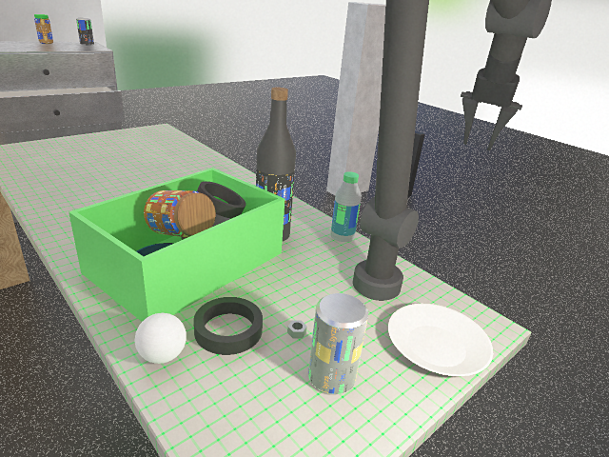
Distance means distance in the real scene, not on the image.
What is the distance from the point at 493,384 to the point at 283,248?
109.4 centimetres

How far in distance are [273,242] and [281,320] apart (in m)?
0.18

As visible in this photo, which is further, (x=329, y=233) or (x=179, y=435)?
(x=329, y=233)

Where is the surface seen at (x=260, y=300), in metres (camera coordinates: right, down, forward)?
(-0.074, 0.121, 0.738)

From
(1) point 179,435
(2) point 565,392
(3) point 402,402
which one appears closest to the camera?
(1) point 179,435

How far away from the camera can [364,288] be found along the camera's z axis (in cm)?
75.8

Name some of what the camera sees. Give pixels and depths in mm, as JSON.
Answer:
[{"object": "ball", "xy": [160, 338], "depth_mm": 567}, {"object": "nut", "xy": [297, 328], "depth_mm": 684}, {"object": "jar", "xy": [179, 212], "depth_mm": 705}]

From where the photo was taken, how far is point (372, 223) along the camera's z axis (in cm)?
71.6

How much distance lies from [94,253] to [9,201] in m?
0.43

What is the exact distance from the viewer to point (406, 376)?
2.027 ft

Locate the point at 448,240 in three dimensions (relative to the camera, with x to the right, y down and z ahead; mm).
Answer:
(801, 66, 2438)

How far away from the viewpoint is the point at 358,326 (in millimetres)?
525

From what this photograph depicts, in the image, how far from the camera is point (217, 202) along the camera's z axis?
2.553 feet

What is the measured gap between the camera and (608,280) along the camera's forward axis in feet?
7.25

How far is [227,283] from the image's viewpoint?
77.1cm

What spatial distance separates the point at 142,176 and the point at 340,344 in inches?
31.97

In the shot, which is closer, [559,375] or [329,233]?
[329,233]

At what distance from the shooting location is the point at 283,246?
89.6 cm
